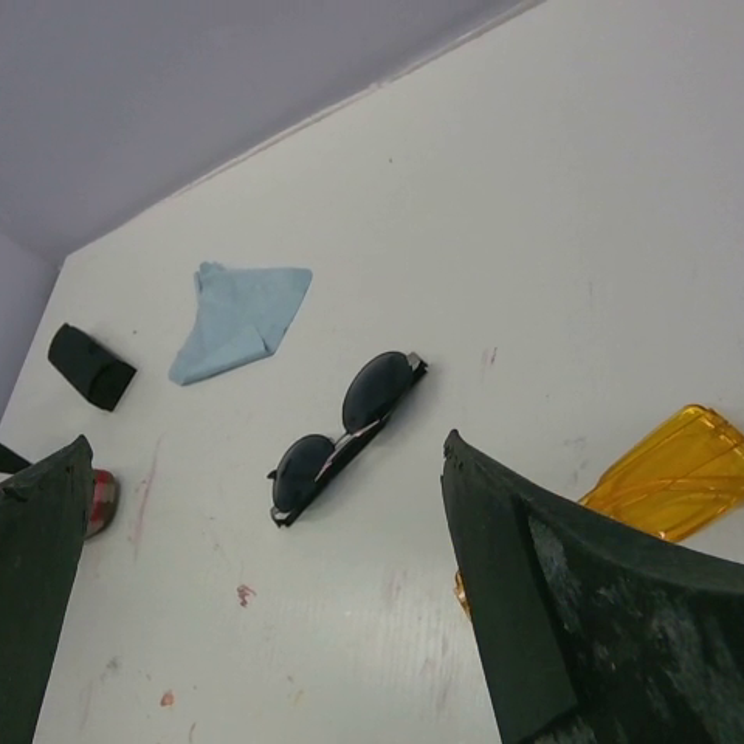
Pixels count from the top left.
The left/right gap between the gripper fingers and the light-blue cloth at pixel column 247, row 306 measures 1.2 in left.
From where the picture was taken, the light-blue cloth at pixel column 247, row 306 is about 21.9 in away.
